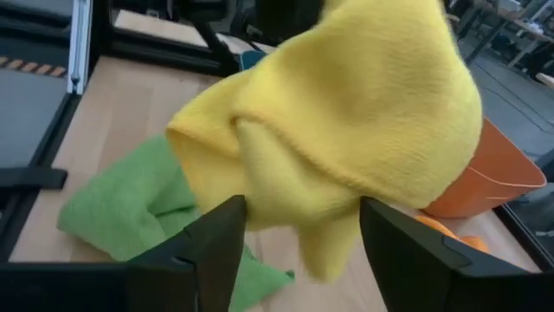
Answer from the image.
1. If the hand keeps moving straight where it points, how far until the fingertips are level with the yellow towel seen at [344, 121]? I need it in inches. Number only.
0.5
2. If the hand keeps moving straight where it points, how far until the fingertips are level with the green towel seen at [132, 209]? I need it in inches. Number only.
4.1
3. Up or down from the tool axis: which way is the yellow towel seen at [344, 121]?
up
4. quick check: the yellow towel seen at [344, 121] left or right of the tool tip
right
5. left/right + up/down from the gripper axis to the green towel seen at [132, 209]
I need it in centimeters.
left: 13.1; down: 6.5
